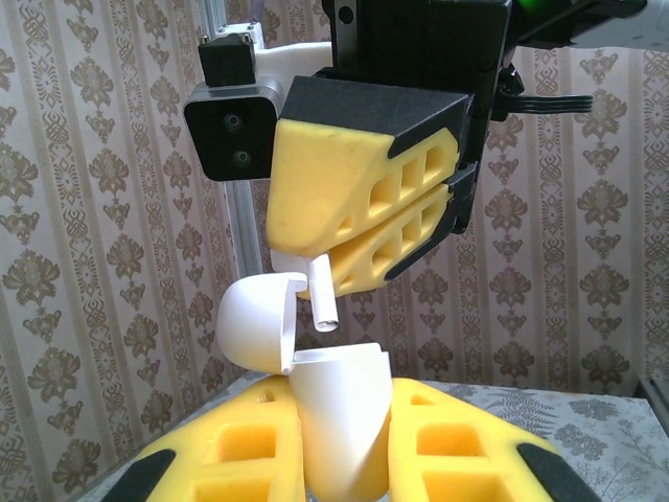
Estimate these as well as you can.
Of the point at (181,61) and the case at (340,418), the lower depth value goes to the case at (340,418).
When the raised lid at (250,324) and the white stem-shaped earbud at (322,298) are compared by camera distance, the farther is the white stem-shaped earbud.
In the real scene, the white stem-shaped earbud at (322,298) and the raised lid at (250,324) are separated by three centimetres, point to point.
